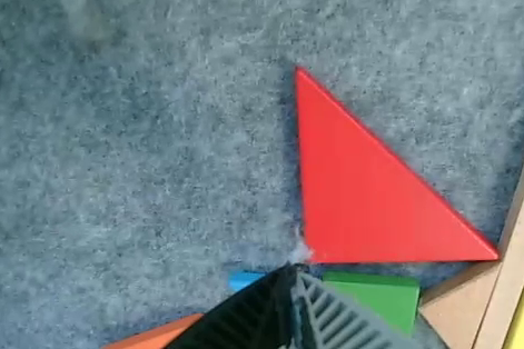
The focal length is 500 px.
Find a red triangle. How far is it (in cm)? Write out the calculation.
Location: (358, 198)
Edge pixels: (311, 255), (401, 159)
Apparent size = √((401 - 311)² + (255 - 159)²) = 132 px
Physical size ≈ 4.5 cm
Depth = focal length × physical size / apparent size = 500 × 4.5 / 132 = 17.0 cm
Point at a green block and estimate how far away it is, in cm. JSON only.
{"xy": [379, 295], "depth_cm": 18.0}
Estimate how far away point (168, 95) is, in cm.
16.5
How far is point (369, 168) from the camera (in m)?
0.161
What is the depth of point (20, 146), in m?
0.176
